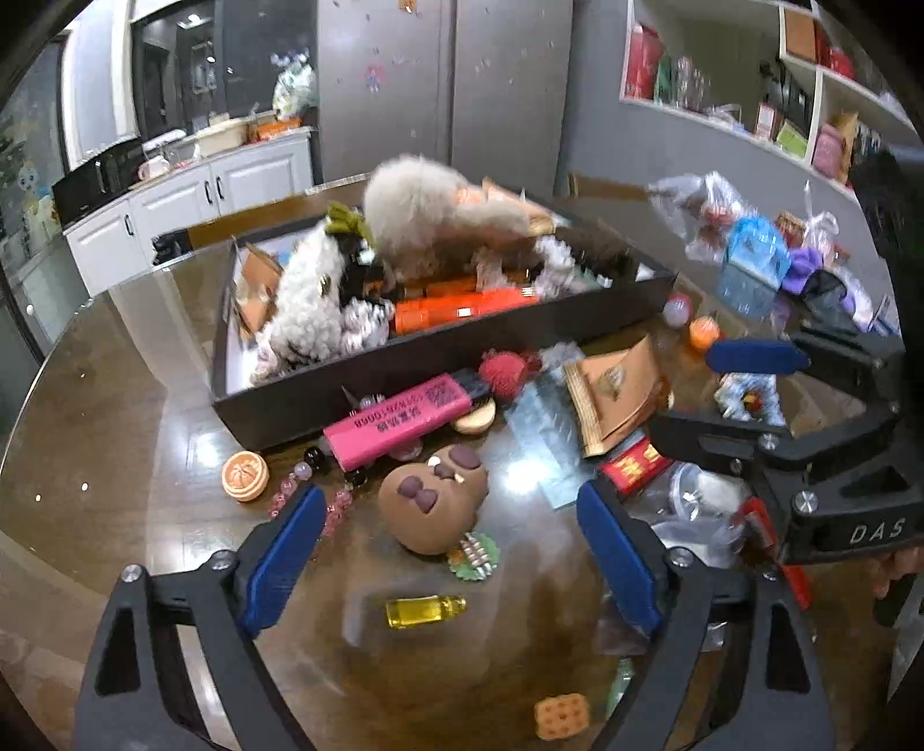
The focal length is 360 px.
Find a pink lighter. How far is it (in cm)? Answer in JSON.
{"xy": [399, 421], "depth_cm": 15.1}
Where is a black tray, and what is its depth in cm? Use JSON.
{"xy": [403, 370], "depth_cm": 16.5}
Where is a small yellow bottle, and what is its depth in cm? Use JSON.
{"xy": [424, 612], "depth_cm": 10.8}
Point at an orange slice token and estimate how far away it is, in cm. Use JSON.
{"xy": [246, 476], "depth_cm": 14.0}
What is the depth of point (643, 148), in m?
0.846
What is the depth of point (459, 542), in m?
0.125
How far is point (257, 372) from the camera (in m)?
0.146
